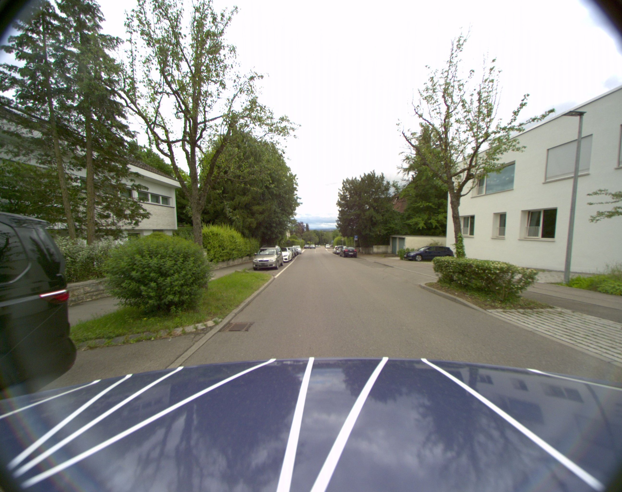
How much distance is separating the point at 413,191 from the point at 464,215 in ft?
34.0

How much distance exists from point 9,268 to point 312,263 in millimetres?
18441

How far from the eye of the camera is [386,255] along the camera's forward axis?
2632cm

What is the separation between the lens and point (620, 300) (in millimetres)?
6165

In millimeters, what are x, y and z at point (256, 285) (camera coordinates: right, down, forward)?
(-2137, 1413, 8345)

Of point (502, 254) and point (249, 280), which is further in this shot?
point (502, 254)

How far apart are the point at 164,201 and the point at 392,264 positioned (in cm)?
2122

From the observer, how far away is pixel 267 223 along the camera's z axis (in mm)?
21809

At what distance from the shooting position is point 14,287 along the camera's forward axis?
6.02 ft

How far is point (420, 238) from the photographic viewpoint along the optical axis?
26135 millimetres

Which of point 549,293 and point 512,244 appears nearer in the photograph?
point 549,293

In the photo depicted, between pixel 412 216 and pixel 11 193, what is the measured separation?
34.6 m

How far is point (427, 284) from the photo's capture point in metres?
9.12

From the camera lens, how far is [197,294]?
4595 mm

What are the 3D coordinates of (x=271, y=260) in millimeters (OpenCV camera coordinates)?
(-2648, 747, 14018)

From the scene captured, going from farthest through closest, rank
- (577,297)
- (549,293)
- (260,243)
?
1. (260,243)
2. (549,293)
3. (577,297)

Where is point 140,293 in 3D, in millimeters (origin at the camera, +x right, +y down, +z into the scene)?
(-3063, 801, 3894)

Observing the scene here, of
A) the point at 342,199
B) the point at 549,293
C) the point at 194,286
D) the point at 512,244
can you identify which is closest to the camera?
the point at 194,286

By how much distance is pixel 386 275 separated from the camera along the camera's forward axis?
11.4m

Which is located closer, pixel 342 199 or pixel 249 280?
pixel 249 280

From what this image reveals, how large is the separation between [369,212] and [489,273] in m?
24.6

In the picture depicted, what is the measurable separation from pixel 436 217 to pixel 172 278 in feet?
101

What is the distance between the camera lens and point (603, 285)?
6.92 meters
